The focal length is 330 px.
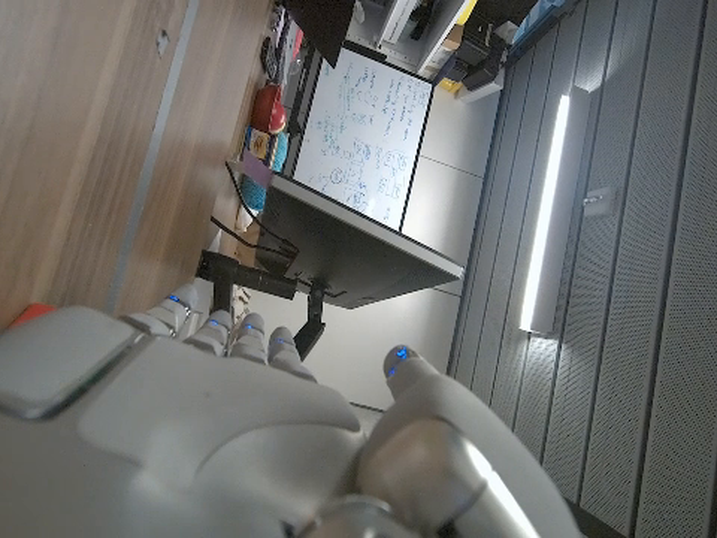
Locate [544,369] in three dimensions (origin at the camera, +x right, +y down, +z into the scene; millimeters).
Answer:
(923, 475, 1808)

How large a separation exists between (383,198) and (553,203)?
0.91 meters

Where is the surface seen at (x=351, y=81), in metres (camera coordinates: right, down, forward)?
(-0.058, -1.082, 2.107)

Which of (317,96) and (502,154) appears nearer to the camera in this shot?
(317,96)

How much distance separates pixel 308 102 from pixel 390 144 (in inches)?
22.57

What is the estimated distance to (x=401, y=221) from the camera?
2.24m

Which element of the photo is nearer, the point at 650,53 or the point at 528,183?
the point at 650,53

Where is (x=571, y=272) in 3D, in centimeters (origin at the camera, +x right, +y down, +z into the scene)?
(103.8, 2.0, 180.2)

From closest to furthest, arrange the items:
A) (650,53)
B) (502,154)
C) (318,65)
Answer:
(650,53) → (318,65) → (502,154)

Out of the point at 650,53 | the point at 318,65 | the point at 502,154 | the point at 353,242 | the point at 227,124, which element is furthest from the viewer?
the point at 502,154

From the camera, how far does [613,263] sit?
162.3 centimetres

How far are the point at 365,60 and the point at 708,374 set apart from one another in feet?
6.83

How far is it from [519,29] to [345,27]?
7.670 ft

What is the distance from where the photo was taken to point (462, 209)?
2624 mm

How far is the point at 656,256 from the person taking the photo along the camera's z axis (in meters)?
1.46

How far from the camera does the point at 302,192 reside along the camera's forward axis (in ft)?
1.77

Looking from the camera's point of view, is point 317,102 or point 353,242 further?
point 317,102

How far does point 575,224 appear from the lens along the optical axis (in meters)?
1.85

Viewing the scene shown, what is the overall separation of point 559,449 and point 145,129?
1.96 meters

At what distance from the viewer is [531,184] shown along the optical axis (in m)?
2.22

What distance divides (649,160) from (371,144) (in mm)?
1314

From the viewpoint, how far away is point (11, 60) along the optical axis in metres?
0.11

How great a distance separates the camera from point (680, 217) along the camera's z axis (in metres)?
1.42
